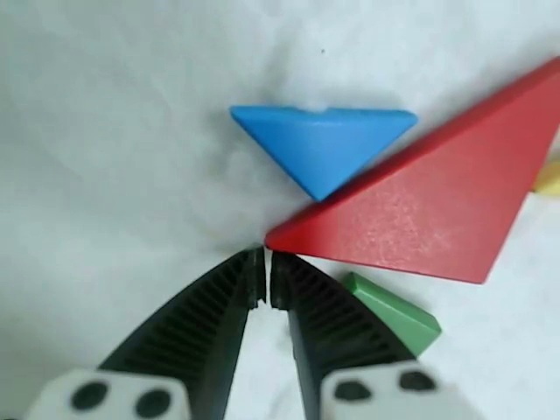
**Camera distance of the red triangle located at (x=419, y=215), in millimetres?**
roughly 112 millimetres

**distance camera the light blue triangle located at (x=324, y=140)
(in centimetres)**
roughly 10.2 centimetres

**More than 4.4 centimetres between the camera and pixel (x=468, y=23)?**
yes

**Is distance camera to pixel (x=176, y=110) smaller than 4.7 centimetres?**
no

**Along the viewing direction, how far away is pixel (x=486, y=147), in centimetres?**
roughly 10.5 centimetres

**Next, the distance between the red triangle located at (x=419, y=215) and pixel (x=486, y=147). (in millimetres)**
roughly 25 millimetres

